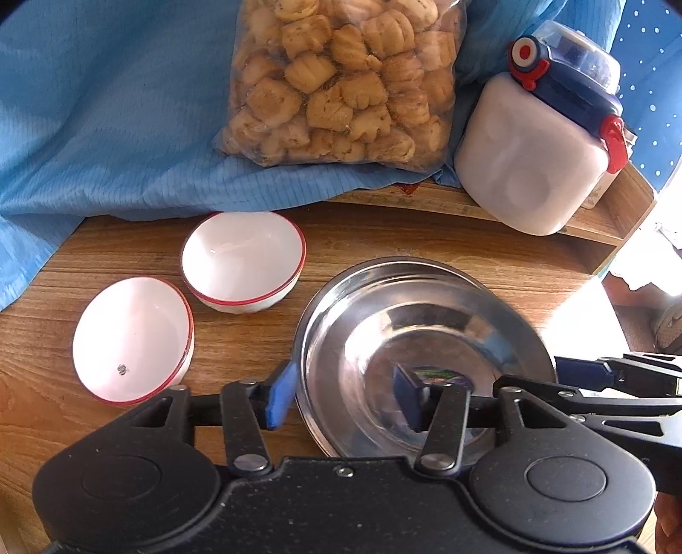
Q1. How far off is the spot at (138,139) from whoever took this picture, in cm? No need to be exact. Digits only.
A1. 20

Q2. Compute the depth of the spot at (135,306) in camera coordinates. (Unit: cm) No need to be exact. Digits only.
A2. 18

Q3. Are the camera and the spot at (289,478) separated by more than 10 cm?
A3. No.

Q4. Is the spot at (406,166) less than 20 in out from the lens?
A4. Yes.

